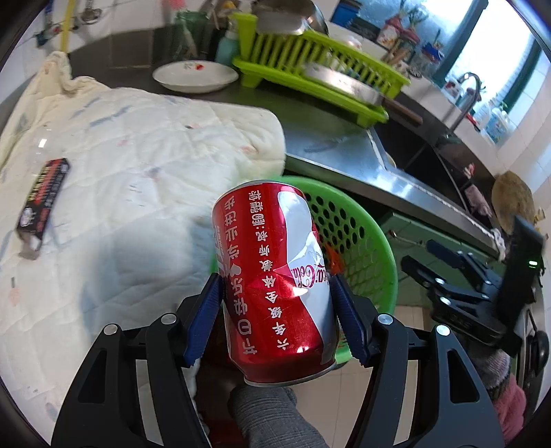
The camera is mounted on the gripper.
Depth check: is point x=458, y=193 in front of point x=285, y=73 from the camera's point of view? no
Need depth of point x=339, y=60 from the camera. No need to be exact. Reply in plain English. Its depth is about 337 mm.
How far away from the viewer does point x=207, y=48 sit? No need to be exact. Reply in plain English. I'd estimate 458 mm.
Going by depth from the camera, is point x=218, y=134 the nearer one relative to point x=245, y=41? yes
distance camera point x=318, y=348
No need to be exact. Reply in plain English. Its depth is about 82 mm.
